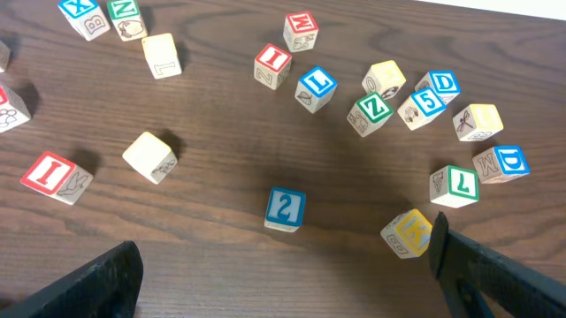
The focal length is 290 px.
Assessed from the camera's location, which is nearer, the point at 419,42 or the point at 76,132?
the point at 76,132

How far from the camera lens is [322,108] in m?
0.32

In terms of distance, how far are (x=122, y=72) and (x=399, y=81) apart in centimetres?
29.9

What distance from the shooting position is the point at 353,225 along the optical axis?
0.27 m

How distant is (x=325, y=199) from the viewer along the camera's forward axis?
27.9cm

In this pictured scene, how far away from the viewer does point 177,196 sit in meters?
0.26

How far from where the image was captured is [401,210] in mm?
283

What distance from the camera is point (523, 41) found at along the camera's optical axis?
40.1 cm

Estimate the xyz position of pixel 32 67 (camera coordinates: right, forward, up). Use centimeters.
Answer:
(-26.1, 29.9, 9.5)

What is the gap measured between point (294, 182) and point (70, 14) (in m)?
0.29

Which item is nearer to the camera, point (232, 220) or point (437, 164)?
point (232, 220)

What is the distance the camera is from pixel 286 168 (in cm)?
28.7

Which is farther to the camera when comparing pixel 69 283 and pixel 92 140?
pixel 92 140

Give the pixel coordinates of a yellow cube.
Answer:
[407, 231]

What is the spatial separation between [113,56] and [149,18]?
6.7cm

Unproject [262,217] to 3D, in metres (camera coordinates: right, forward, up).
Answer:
(-0.017, 0.265, -0.055)

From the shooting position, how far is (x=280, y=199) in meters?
0.24

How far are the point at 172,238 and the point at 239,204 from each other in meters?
0.06
